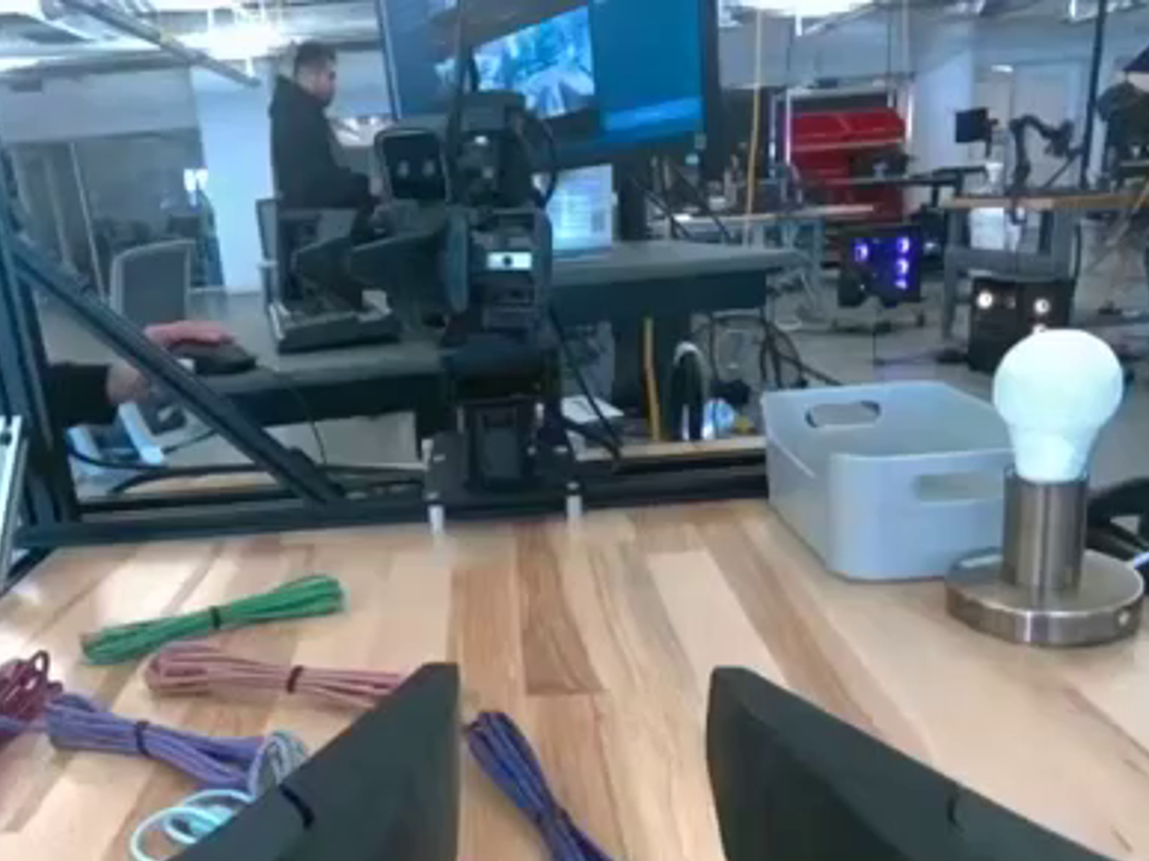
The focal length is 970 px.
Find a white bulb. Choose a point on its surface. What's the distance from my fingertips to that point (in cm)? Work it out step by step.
Where the fingertips would meet: at (589, 705), depth: about 10.9 cm
White bulb: at (1058, 381), depth: about 48.5 cm
Forward = object depth - fingertip depth = 48.5 - 10.9 = 37.6 cm
Right of the fingertips: about 27.4 cm
Down from the fingertips: about -9.9 cm
Straight-line distance = sqrt(forward^2 + right^2 + down^2) = sqrt(37.6^2 + 27.4^2 + (-9.9)^2) = 47.6 cm
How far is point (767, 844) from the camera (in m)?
0.09
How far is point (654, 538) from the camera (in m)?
0.69
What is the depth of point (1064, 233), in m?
4.71
